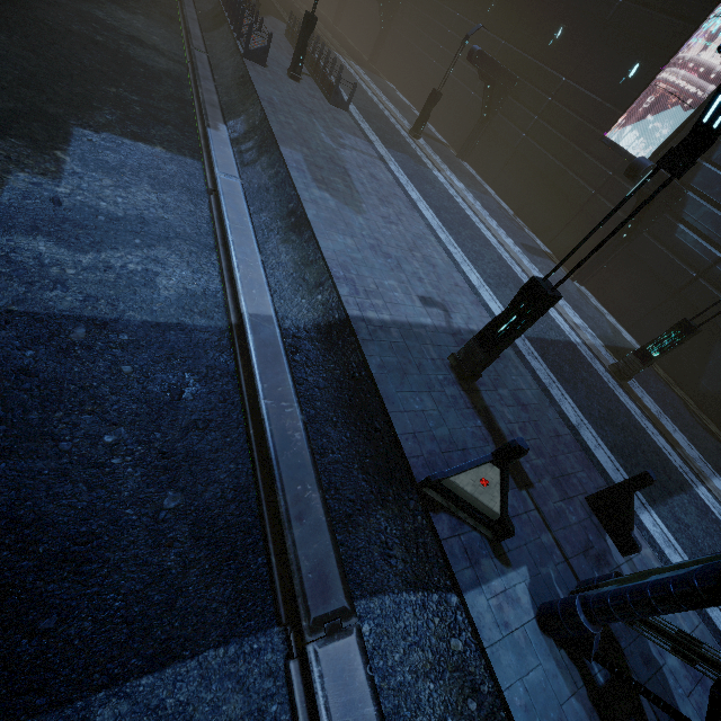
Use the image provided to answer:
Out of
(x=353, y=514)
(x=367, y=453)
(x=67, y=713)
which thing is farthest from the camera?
(x=367, y=453)

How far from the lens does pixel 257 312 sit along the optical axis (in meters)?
6.78

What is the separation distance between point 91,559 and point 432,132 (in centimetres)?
2905

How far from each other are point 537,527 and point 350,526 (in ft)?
10.5

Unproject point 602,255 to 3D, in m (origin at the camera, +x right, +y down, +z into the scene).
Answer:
(10.85, -4.73, 16.19)

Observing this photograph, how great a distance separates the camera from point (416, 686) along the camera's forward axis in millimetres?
4508

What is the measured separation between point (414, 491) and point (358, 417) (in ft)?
5.24

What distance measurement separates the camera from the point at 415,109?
28.1 metres

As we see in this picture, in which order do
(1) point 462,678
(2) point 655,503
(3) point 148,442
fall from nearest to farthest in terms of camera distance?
(1) point 462,678 < (3) point 148,442 < (2) point 655,503

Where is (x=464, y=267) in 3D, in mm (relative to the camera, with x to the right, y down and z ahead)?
(3464, -3090, 11984)

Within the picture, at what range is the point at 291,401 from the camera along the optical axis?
5852 millimetres

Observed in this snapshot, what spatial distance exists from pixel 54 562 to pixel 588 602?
6322 millimetres

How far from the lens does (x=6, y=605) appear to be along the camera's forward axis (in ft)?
11.9

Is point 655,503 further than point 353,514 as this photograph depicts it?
Yes

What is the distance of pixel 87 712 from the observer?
3430mm

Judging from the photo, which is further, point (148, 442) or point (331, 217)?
point (331, 217)

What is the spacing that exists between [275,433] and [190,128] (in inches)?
454

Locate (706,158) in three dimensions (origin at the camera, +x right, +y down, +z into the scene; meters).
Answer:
(13.57, -7.92, 14.12)

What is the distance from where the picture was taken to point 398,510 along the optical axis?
5.54 meters

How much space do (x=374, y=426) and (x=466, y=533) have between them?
2.15 metres

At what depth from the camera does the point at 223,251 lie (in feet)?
27.1

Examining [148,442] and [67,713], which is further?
[148,442]

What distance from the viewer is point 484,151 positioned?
22.8 metres
